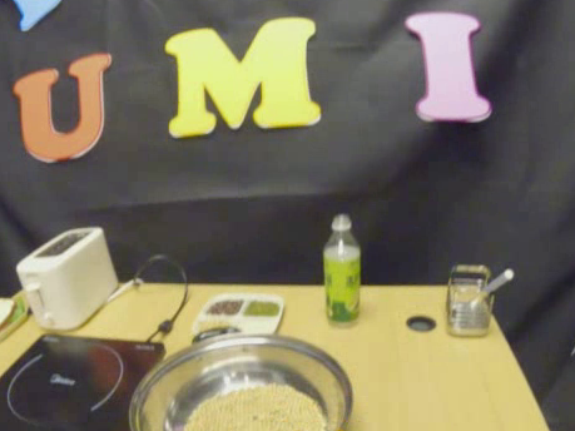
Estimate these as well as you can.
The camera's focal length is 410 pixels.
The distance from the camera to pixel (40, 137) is 34 inches.
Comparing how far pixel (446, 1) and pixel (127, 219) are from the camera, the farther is pixel (127, 219).
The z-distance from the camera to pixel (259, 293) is 33 inches.
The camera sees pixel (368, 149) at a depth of 35 inches.
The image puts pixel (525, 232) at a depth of 34 inches.
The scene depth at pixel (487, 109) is 32 inches.
